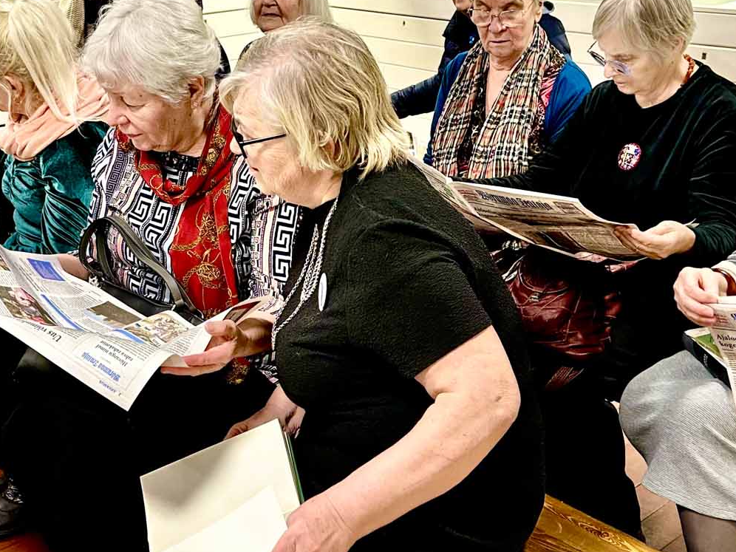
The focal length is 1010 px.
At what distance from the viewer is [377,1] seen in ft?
19.2

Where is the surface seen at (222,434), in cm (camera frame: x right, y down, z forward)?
(-32, 34, 221)

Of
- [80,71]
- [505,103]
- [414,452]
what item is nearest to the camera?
[414,452]

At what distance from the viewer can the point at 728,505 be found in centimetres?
196

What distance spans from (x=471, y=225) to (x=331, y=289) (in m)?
0.25

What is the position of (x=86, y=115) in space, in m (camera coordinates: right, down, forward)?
(-0.71, -0.41, 2.58)

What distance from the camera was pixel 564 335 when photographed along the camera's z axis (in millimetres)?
2468

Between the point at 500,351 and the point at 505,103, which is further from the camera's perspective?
the point at 505,103

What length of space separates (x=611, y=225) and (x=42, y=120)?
150 cm

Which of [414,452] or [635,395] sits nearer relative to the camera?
[414,452]

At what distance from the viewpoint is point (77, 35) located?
4.55 metres

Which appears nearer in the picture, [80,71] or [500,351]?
[500,351]

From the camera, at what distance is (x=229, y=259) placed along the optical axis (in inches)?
86.9

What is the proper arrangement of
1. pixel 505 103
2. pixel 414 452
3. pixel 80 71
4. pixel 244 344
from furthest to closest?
pixel 505 103 > pixel 80 71 > pixel 244 344 > pixel 414 452

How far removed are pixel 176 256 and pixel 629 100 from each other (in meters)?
1.20

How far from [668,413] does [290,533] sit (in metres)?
0.93

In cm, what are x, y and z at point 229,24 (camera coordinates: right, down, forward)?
(-86, -158, 634)

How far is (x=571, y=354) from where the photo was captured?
2.48 meters

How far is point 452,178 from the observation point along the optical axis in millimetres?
3034

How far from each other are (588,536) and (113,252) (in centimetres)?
124

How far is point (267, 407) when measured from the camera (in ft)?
7.13

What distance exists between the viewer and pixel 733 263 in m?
2.17

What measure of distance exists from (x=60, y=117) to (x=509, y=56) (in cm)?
126
